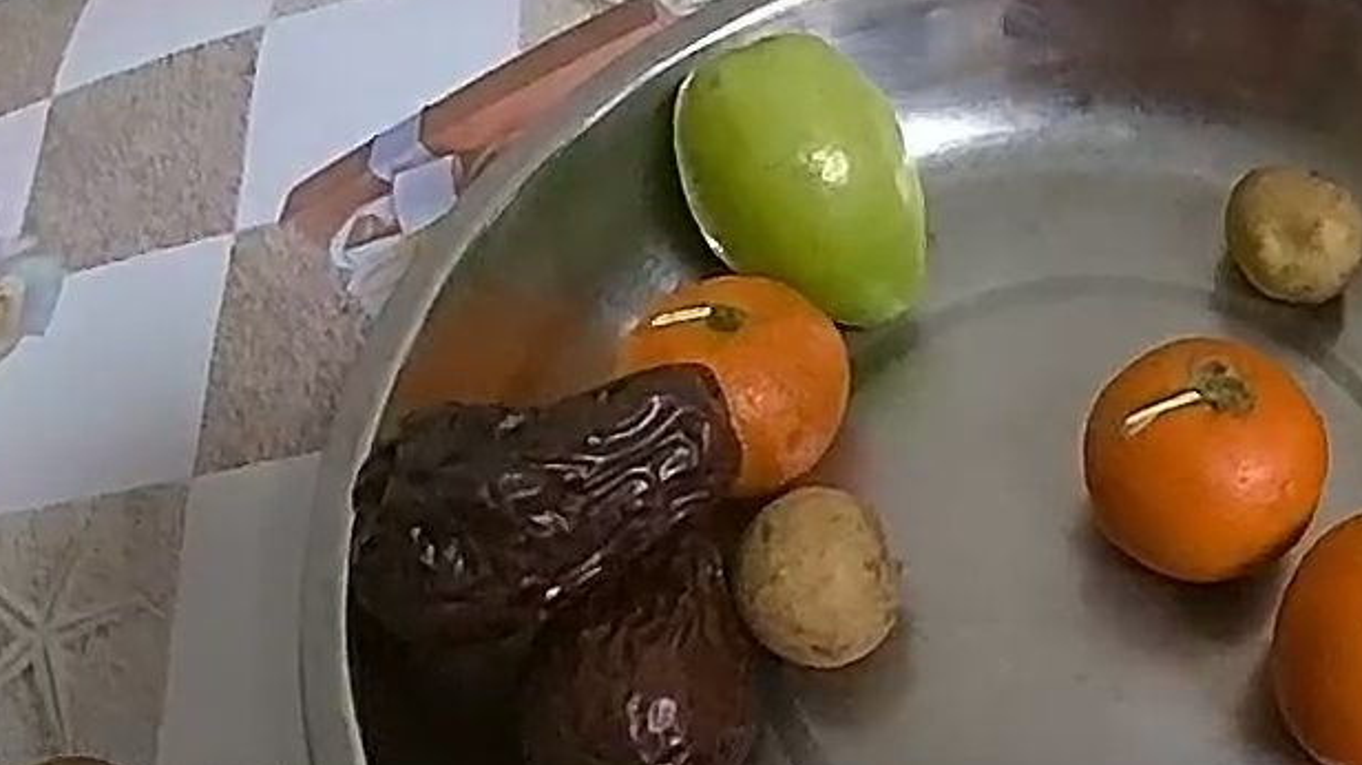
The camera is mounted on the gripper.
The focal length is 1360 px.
Q1. Across the image, toward the small round brownish-green fruit at x=1294, y=228, which way does the small tan fruit at x=814, y=569 need to go? Left or right?
A1. right

Q2. To be placed on the small tan fruit at x=814, y=569, does the small round brownish-green fruit at x=1294, y=228 have to go down or up in the frame?
A2. down

Q3. Is the measured width of the small tan fruit at x=814, y=569 above 2 inches? Write 1 for yes and 0 for no.
A3. 0

